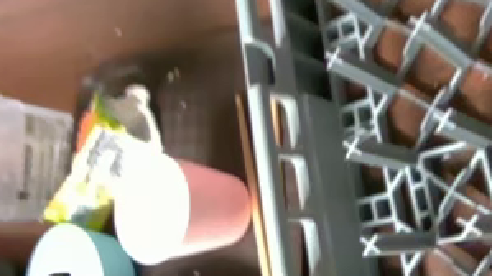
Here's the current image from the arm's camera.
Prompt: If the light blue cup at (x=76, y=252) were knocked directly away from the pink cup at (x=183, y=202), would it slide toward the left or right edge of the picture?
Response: left

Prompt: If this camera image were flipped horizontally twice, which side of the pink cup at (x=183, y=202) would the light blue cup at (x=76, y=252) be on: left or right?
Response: left

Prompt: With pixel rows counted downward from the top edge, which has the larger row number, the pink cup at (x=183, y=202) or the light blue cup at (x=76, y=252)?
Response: the light blue cup

